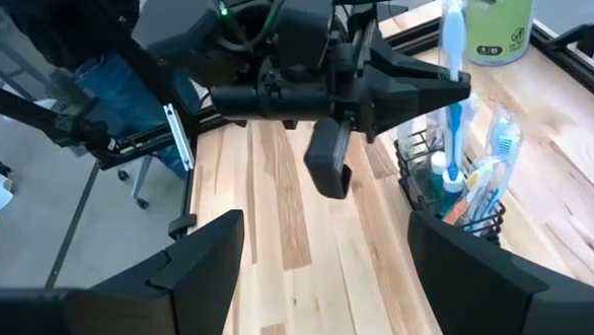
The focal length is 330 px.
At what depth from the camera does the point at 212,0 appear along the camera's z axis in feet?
0.673

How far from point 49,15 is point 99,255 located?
1.568 m

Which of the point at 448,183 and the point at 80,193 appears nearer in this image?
the point at 448,183

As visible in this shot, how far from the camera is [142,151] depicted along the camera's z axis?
0.836m

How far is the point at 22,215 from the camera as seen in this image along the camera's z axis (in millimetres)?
2348

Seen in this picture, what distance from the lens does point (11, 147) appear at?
3.012 m

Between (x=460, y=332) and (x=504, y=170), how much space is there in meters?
0.278

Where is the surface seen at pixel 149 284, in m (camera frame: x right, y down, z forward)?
(-0.027, 0.021, 0.059)

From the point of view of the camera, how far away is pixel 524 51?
1.967 feet

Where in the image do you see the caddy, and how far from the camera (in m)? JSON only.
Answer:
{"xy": [447, 191], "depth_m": 0.404}

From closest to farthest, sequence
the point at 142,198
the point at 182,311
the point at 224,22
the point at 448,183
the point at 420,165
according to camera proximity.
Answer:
the point at 182,311 → the point at 224,22 → the point at 448,183 → the point at 420,165 → the point at 142,198

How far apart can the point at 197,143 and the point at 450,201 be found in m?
0.580

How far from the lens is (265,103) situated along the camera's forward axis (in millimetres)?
267

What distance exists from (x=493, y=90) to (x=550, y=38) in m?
0.137

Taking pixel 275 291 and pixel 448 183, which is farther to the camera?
pixel 275 291

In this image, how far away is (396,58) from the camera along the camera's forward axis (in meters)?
0.248

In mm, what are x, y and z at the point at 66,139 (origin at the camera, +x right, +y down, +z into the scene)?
(-538, -65, 757)

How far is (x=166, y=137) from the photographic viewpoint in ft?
2.685
